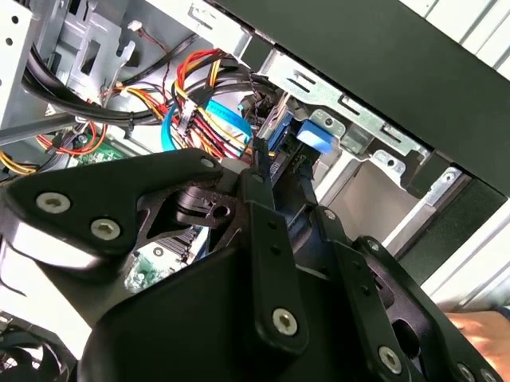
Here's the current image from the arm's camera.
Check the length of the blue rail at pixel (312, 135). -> That's around 17 mm.
